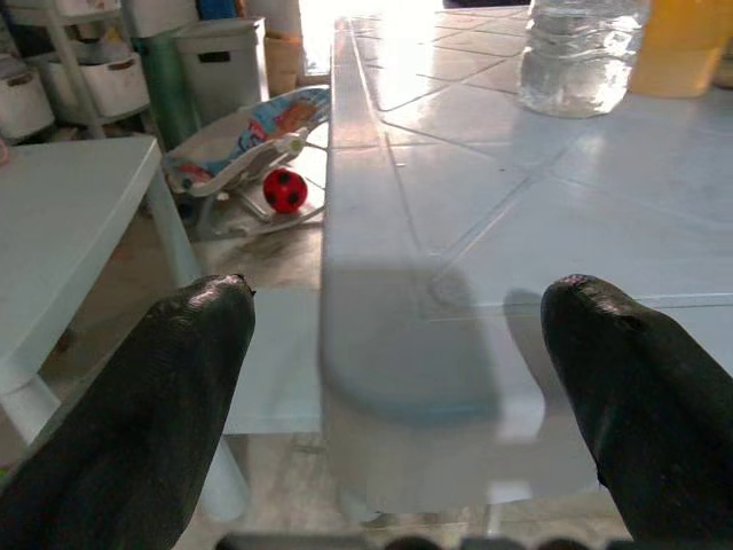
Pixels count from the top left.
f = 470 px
Seen from the camera, the point at <141, 464> lies at a depth of 2.3 in.
The z-distance from the camera to the point at <101, 236> is 26.7 in.
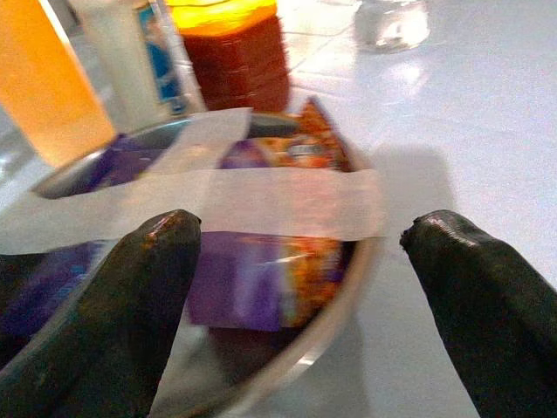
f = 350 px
Seen from the camera, the point at <311, 271> lies at a depth of 4.4 in.
The z-distance from the camera to the point at <466, 172> is 7.0 in.
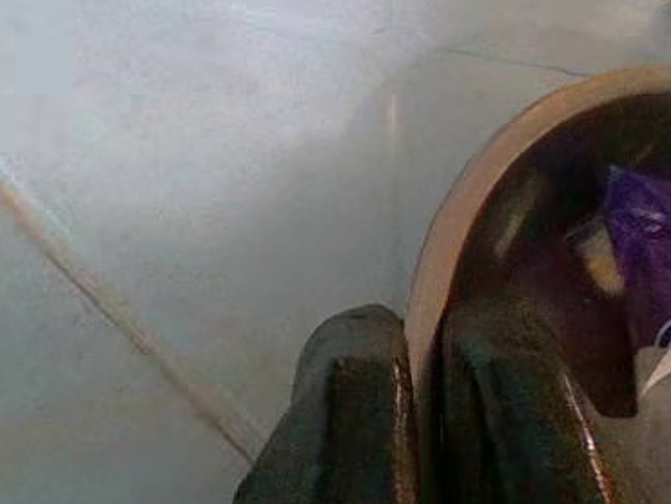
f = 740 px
Seen from the camera, the point at <64, 15> lies at a depth of 5.6 in.
The z-distance from the camera to the point at <301, 126> is 5.8 in.
